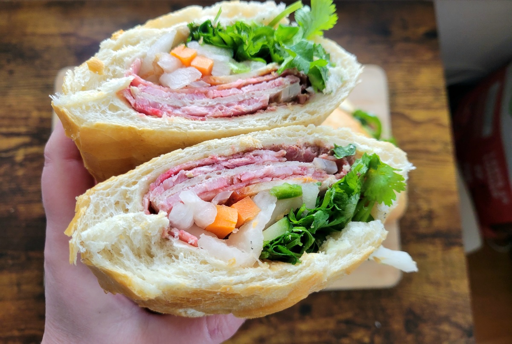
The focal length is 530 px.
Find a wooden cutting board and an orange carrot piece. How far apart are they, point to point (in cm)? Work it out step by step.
Wooden cutting board: pixel (376, 105), depth ≈ 33.5 cm
Orange carrot piece: pixel (223, 221), depth ≈ 18.8 cm
Difference in the image plane ≈ 10.7 cm
Depth difference = 33.5 − 18.8 = 14.7 cm
Total distance = √(difference in the image plane² + depth difference²) = √(10.7² + 14.7²) = 18.2 cm
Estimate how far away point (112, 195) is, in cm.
18.6
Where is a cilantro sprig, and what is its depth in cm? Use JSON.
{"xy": [337, 208], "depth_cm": 19.5}
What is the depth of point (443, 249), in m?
0.32
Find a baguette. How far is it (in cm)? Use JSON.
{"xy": [193, 269], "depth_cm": 17.9}
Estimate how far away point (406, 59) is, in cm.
34.4
